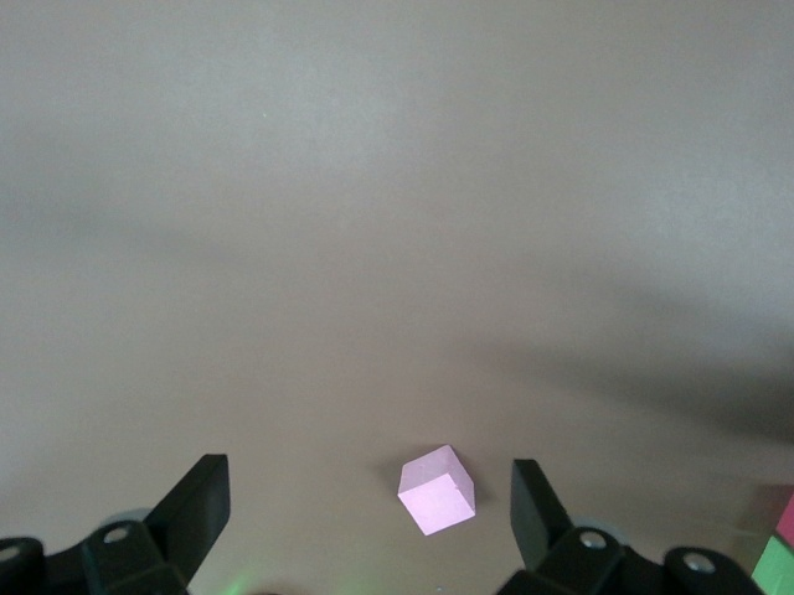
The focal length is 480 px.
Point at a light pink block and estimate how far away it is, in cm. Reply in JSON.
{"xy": [437, 489], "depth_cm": 51.4}
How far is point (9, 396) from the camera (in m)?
0.620
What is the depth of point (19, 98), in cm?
52.3
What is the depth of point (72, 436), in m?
0.625
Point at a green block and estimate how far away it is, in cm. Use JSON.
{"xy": [773, 573], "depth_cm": 53.4}
